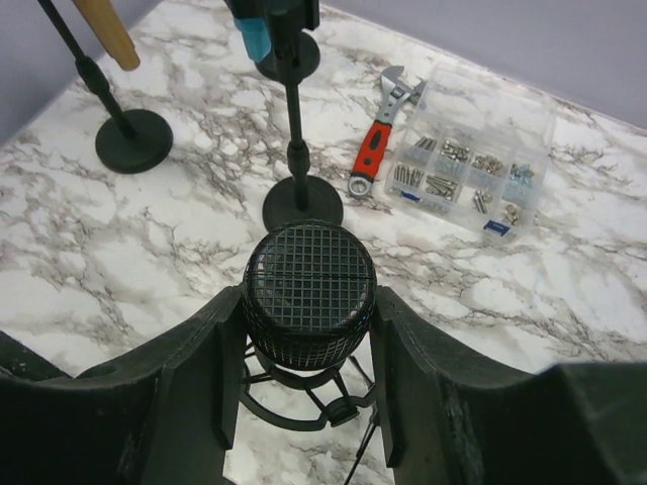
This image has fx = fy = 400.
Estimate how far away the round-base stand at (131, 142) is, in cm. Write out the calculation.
Actual size ≈ 10.7 cm
Edges: (100, 160), (167, 124)
Size in the image = √((167 - 100)² + (160 - 124)²) = 76 px
Depth = focal length · actual size / size in the image = 400 · 10.7 / 76 = 56.3 cm
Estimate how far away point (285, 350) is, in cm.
12.1
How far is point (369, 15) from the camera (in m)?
0.703
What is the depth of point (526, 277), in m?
0.519
